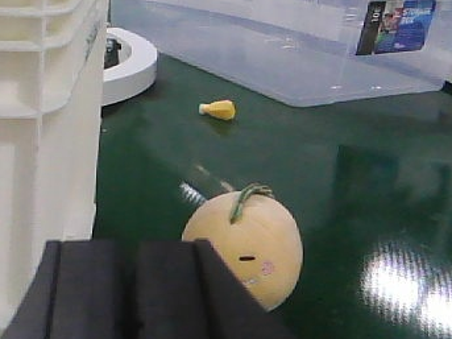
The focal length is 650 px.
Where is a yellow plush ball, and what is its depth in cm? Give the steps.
Pixel: (252, 231)
Endpoints: (209, 200), (298, 275)
Size in the image = √((298 − 209)² + (275 − 200)²) = 116 px
True size ≈ 7.0 cm
Distance = focal length × true size / size in the image = 650 × 7.0 / 116 = 39.2 cm
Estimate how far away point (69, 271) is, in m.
0.103
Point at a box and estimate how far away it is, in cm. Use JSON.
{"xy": [305, 29], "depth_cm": 86.9}
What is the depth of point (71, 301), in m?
0.097
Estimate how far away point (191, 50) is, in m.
1.084
